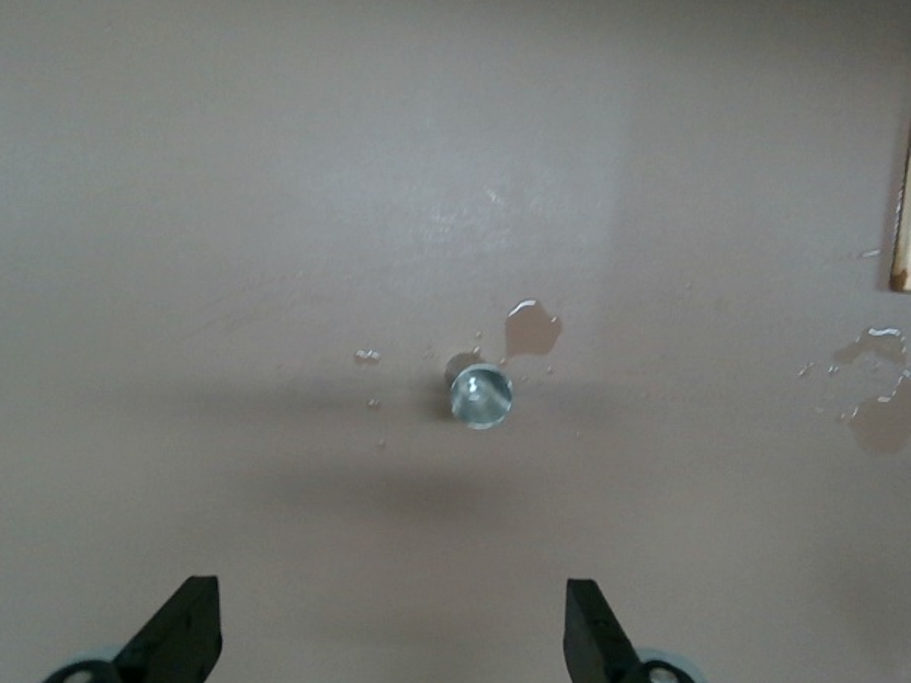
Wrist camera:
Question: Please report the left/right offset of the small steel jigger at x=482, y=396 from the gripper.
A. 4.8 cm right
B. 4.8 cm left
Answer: A.

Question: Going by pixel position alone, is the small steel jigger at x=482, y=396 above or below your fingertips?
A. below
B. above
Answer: B.

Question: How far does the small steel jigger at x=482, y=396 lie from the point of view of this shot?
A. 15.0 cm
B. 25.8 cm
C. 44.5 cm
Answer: C.

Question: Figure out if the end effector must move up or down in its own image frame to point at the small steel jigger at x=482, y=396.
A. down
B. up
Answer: B.

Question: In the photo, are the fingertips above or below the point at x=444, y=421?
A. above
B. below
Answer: B.

